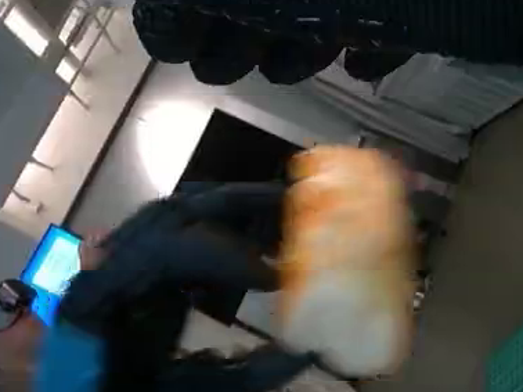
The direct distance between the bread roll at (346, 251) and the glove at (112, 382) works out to 94 millimetres.
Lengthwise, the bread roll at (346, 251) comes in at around 74 millimetres.
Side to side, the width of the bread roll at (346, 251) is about 42 millimetres.
